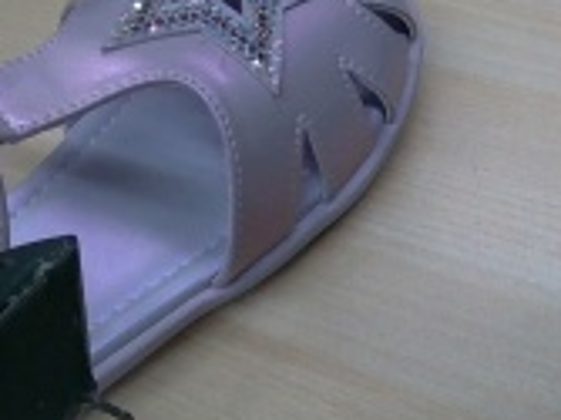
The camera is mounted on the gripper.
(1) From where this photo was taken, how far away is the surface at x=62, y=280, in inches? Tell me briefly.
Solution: The surface at x=62, y=280 is at a depth of 3.4 in.
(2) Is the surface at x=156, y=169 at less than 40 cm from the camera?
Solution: yes
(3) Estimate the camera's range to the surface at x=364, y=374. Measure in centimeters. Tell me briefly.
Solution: Measured from the camera, the surface at x=364, y=374 is 15.1 cm away.
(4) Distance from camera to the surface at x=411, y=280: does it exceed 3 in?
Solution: yes
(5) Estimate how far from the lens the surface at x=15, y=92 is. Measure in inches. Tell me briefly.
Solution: Seen from the camera, the surface at x=15, y=92 lies at a depth of 5.2 in.
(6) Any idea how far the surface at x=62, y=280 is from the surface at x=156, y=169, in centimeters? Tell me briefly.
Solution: The real-world distance between the surface at x=62, y=280 and the surface at x=156, y=169 is approximately 8.4 cm.
